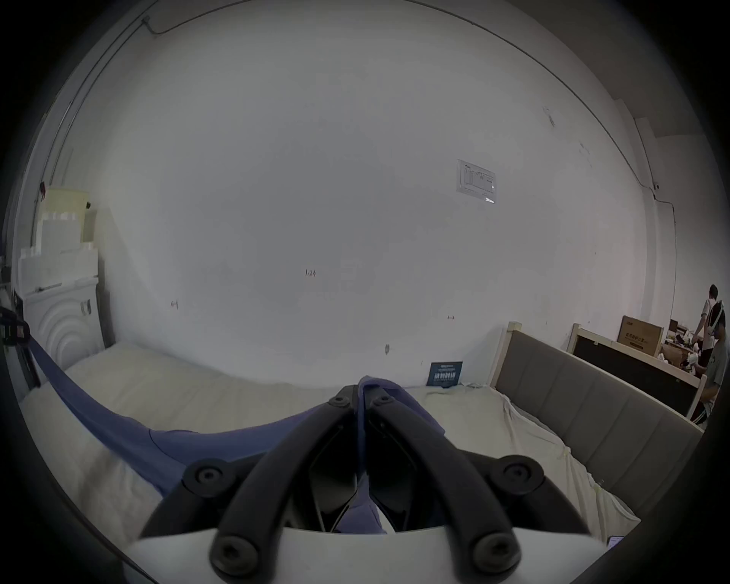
Need depth of the point at 454,172 from the camera. ~80.5 cm.
Out of the point at 231,162 and the point at 478,156, which is closer in? The point at 231,162.
Is the camera closer to the point at 458,119 than to the point at 548,281? Return a boolean. True
